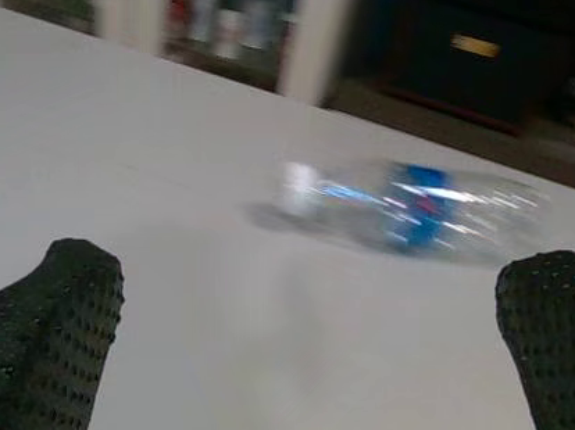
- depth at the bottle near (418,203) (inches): 13.0
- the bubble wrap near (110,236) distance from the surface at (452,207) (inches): Not in frame.
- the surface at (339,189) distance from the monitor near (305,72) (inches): Not in frame.
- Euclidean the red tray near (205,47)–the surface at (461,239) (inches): No red tray visible.
